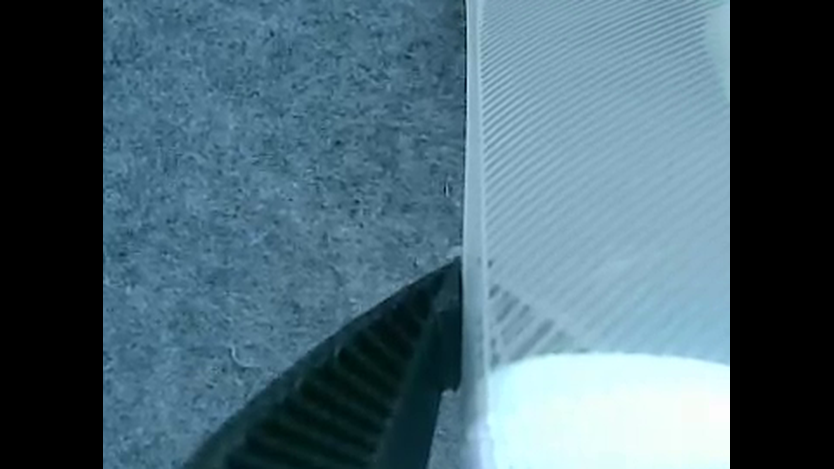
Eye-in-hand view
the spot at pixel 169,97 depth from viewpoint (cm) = 26.9
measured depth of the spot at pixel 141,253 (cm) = 26.6
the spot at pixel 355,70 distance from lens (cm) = 26.1
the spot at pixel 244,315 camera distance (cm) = 26.0
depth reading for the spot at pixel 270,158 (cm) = 26.3
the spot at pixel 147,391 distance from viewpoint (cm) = 26.3
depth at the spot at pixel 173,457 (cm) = 26.1
